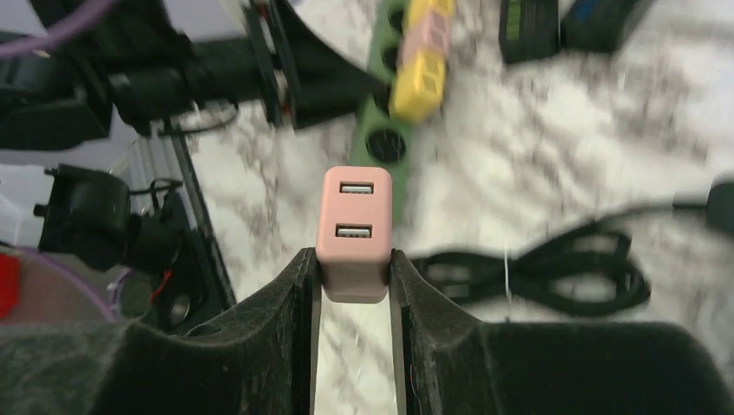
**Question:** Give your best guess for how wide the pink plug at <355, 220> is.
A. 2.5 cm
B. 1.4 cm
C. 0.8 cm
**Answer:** A

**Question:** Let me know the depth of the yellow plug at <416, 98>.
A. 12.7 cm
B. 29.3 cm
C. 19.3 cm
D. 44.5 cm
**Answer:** B

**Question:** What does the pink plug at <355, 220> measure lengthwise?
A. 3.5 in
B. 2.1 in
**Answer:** B

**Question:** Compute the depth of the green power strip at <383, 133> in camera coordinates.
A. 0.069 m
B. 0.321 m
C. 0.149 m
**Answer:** B

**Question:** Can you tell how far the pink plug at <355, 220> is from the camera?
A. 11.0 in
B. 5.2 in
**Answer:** B

